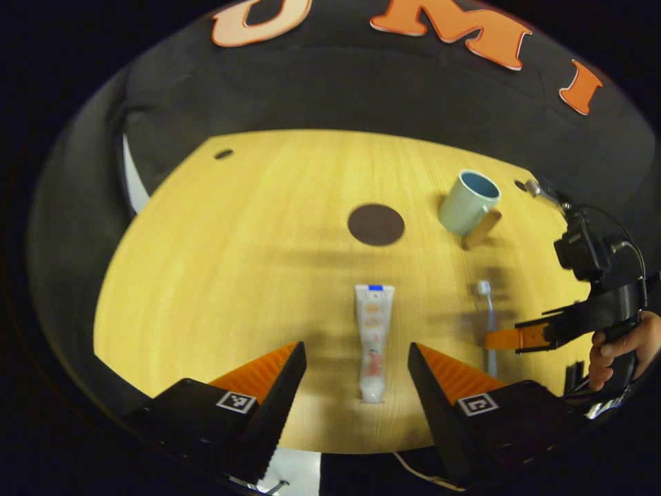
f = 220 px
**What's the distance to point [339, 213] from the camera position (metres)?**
0.434 meters

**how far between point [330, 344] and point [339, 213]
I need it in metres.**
0.276 meters

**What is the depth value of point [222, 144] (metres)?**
0.648 meters

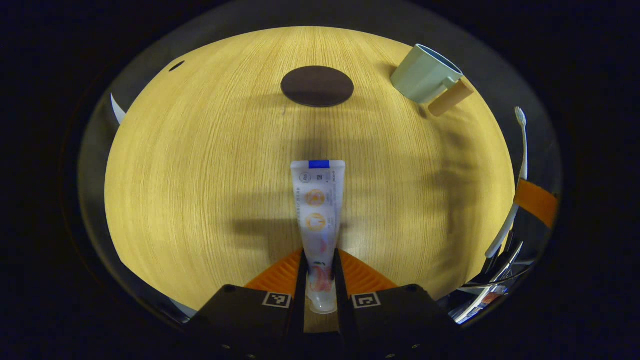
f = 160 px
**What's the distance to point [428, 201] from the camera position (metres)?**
0.181 meters

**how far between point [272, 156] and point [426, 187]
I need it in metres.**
0.203 meters

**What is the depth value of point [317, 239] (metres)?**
0.116 meters

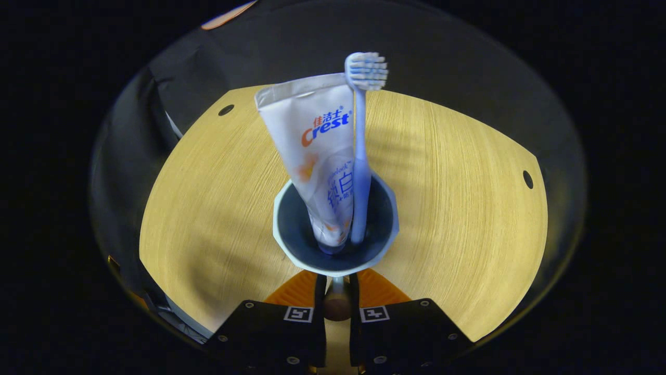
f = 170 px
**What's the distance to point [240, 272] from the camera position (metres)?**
0.154 meters

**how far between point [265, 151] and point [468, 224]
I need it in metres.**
0.297 meters

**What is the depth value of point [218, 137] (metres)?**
0.251 meters

